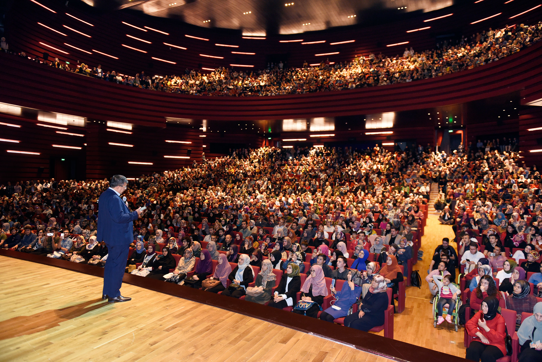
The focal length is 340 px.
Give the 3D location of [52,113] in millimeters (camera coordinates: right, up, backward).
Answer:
(-7623, 2347, -11938)

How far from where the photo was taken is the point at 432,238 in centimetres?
831

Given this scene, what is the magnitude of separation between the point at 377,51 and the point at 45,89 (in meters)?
15.5

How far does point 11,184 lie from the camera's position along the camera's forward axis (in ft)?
43.5

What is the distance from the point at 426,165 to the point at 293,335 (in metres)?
11.6

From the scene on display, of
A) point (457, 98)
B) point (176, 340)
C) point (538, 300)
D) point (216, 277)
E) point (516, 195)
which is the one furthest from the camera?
point (457, 98)

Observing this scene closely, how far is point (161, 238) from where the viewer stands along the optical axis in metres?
6.83

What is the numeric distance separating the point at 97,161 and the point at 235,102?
6.63 m

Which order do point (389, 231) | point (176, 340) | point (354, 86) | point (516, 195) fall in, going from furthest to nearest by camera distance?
point (354, 86) → point (516, 195) → point (389, 231) → point (176, 340)

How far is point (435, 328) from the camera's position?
426cm

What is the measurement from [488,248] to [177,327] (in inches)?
203

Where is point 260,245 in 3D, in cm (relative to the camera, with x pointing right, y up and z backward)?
(-20, -114, -609)

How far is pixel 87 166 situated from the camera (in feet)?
49.4

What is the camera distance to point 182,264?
210 inches

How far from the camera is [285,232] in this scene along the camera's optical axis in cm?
737

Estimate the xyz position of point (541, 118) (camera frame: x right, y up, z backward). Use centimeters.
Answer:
(955, 220, -1208)

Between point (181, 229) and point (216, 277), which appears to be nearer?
point (216, 277)

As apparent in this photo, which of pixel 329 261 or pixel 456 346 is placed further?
pixel 329 261

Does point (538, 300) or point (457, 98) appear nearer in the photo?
point (538, 300)

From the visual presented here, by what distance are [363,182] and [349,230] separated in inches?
198

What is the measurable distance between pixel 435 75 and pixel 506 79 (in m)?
2.47

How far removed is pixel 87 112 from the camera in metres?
12.5

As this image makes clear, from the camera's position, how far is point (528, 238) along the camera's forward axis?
231 inches
